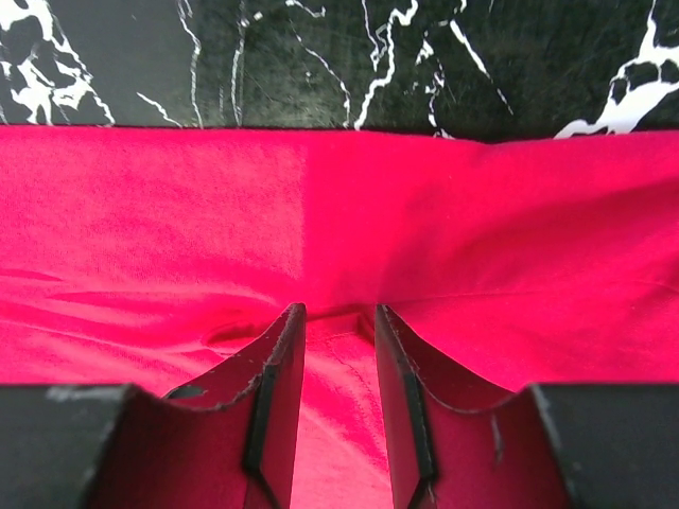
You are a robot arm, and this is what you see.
Q: distance camera the red cloth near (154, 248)
[1] 24 mm [2] 91 mm [3] 178 mm [4] 47 mm
A: 3
Q: Which way should I jog the tool to line it up with the red cloth, left or right?
[1] right [2] left
A: 2
